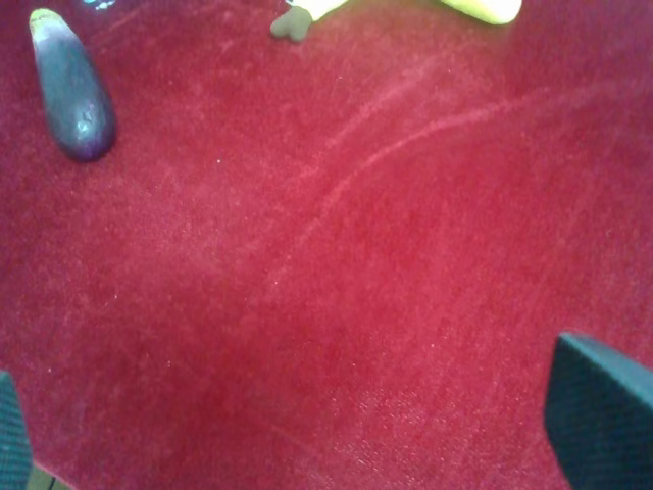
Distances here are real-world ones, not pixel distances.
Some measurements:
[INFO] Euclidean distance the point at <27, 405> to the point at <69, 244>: 105 mm
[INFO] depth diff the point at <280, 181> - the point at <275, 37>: -66 mm
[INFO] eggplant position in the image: <69, 96>
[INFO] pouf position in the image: Not in the image
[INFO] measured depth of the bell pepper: Bell pepper not found
